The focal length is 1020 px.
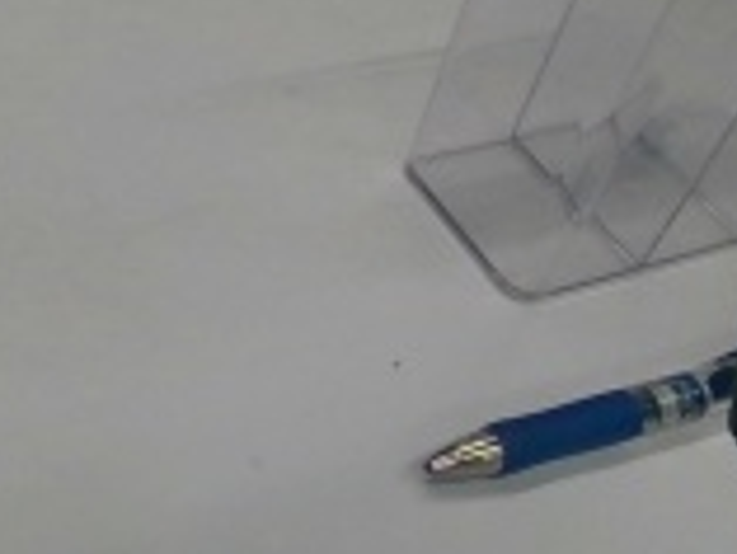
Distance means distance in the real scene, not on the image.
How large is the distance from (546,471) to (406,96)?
0.452ft

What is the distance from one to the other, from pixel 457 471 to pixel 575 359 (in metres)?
0.055

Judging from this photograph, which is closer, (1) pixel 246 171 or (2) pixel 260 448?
(2) pixel 260 448

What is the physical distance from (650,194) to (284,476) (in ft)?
0.384

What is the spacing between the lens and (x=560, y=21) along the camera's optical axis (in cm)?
24.3

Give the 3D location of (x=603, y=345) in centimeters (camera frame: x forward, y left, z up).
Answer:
(27.5, -5.8, -1.7)

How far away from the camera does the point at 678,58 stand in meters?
0.228

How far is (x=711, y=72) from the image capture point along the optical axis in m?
0.238

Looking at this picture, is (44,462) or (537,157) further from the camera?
(537,157)

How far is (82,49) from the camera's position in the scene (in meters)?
0.309

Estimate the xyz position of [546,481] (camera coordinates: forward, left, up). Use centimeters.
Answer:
(24.1, -3.8, -4.5)

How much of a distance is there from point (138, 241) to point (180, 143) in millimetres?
43

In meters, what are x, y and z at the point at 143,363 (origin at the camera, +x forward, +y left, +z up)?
(0.233, 0.053, -0.020)

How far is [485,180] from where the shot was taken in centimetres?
28.6

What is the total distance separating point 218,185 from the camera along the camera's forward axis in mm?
281

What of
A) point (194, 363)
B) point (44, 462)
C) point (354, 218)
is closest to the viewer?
point (44, 462)

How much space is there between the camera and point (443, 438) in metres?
0.242

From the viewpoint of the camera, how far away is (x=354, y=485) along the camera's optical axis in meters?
0.227

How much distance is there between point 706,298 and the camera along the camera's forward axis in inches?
11.78

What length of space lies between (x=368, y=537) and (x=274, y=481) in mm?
23

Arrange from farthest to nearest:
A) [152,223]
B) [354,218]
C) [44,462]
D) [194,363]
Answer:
[354,218] → [152,223] → [194,363] → [44,462]

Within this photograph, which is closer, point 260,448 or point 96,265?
point 260,448

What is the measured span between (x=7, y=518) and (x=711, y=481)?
15.9cm
